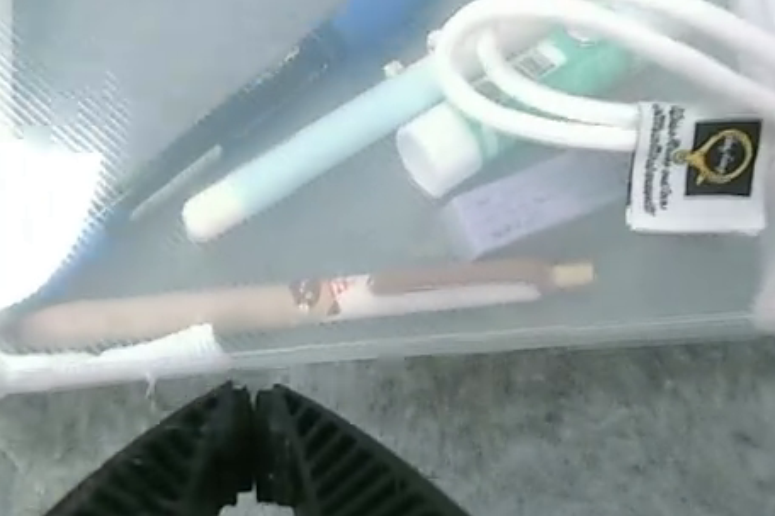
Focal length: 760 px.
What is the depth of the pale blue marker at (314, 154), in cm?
20.2
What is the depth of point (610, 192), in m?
0.201
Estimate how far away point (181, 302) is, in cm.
18.8
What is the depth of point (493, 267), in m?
0.198
